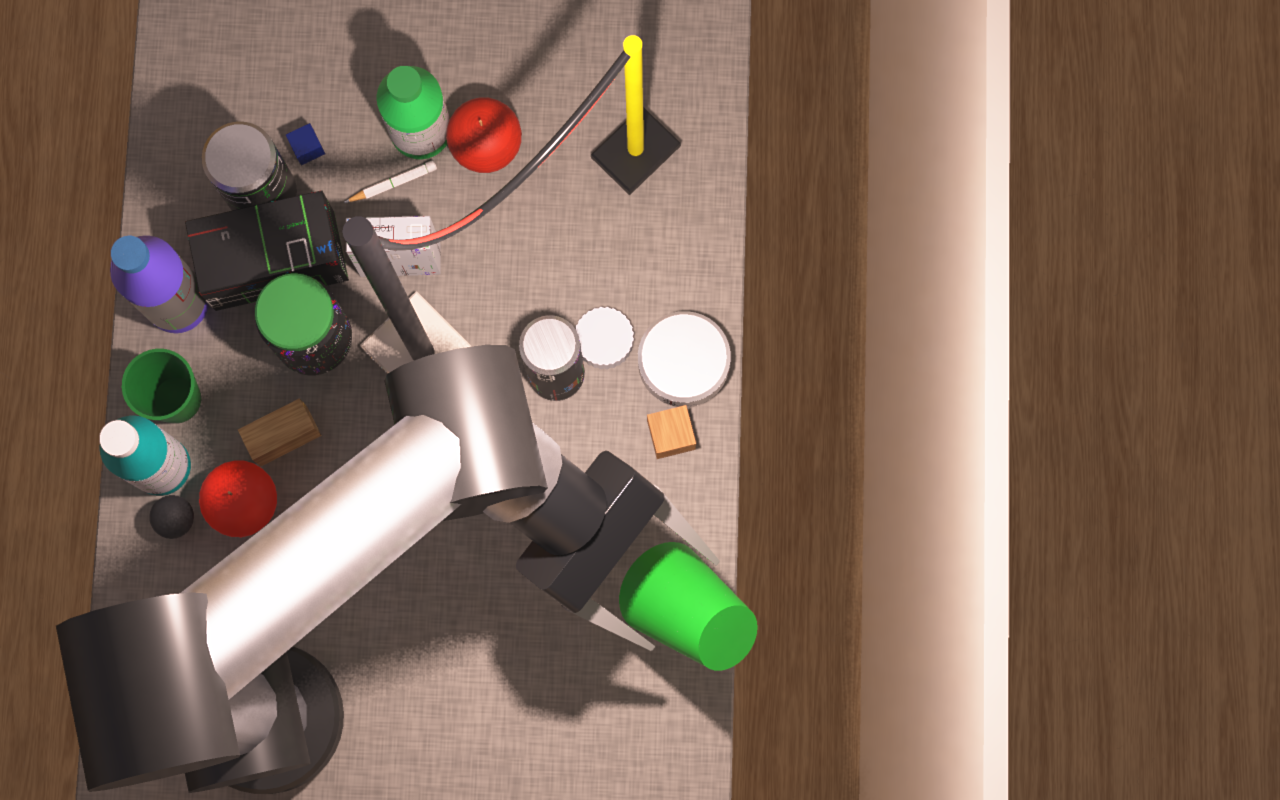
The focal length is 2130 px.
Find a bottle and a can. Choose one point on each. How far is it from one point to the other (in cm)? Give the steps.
Bottle: pixel (413, 111), depth ≈ 190.6 cm
Can: pixel (684, 359), depth ≈ 194.2 cm
Gap across the image ≈ 32.9 cm
Depth gap = 194.2 − 190.6 = 3.6 cm
Total distance = √(gap across the image² + depth gap²) = √(32.9² + 3.6²) = 33.1 cm
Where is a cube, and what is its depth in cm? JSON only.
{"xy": [671, 432], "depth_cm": 192.9}
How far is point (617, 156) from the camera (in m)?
1.998
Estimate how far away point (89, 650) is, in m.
1.390
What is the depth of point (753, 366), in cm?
291.1
